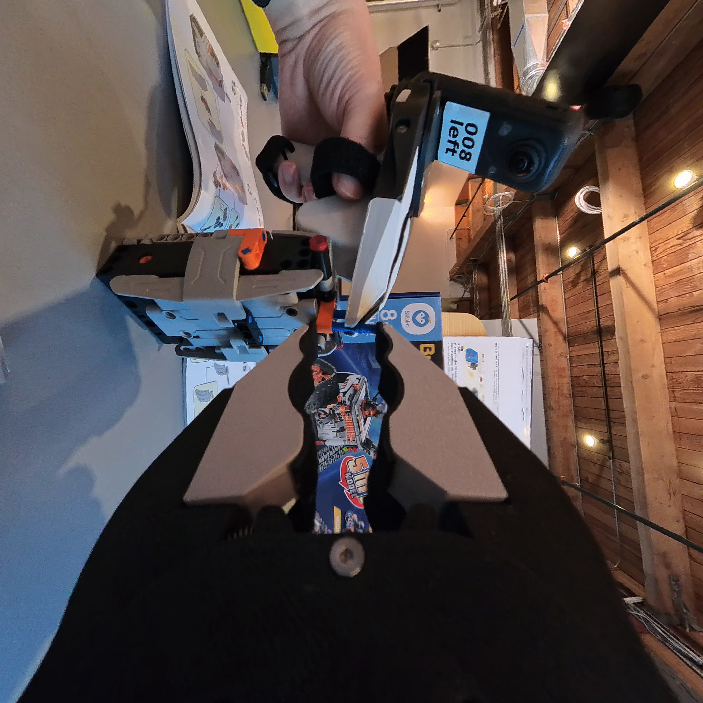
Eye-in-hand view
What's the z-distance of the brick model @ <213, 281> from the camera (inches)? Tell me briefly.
5.1 in.
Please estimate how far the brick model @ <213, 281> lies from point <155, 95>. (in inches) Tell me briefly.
Estimated: 6.0 in.
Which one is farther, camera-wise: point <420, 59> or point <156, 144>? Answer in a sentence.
Point <420, 59> is the more distant one.
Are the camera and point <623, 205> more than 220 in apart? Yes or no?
No
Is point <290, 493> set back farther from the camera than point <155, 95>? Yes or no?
No
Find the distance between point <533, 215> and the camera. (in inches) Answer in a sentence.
It's about 164.2 in away.
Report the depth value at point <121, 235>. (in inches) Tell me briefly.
About 6.2 in.
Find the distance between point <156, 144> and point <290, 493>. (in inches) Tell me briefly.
About 8.8 in apart.
